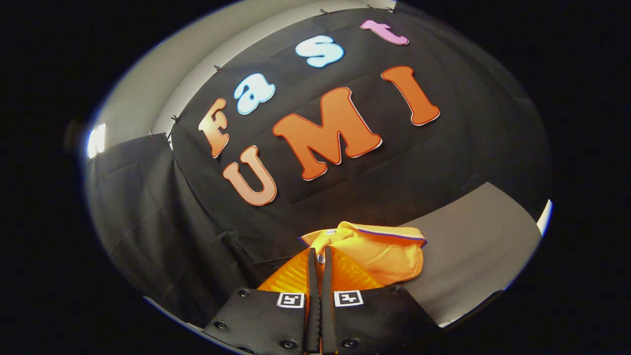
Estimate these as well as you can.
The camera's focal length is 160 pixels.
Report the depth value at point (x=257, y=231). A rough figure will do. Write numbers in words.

eighty-nine centimetres

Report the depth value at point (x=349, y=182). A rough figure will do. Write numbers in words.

sixty-seven centimetres

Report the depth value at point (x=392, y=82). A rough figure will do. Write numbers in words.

fifty centimetres

